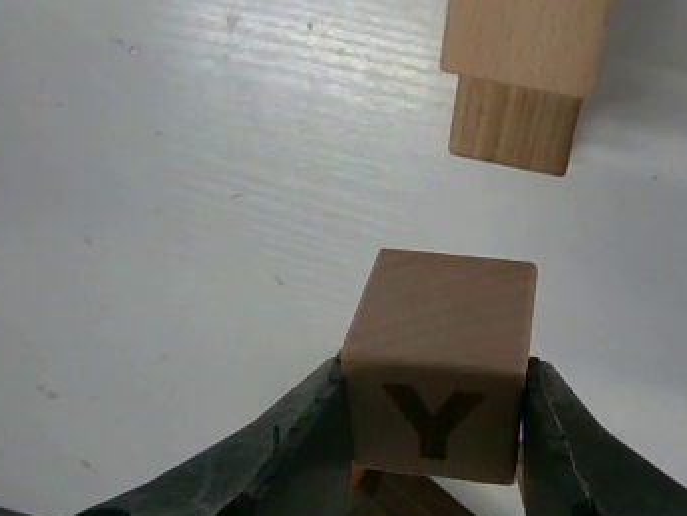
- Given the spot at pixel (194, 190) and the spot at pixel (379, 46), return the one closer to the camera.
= spot at pixel (379, 46)
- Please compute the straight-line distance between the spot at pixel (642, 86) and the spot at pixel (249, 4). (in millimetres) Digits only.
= 116
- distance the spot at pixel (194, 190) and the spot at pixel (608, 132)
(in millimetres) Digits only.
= 138
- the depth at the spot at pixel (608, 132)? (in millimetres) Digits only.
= 222
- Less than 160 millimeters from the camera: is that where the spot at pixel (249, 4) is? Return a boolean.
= false
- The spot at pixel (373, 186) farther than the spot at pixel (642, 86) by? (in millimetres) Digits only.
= 41
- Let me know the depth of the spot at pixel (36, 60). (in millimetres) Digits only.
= 269
